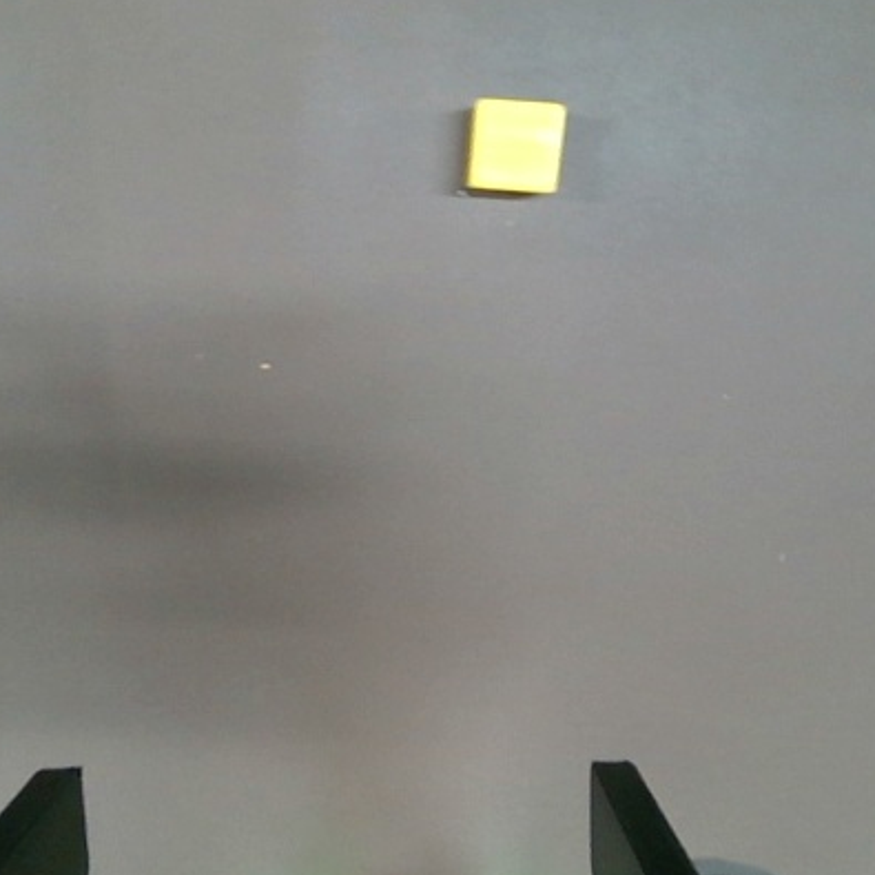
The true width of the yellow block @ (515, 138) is 53 mm.
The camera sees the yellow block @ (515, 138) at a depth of 499 mm.
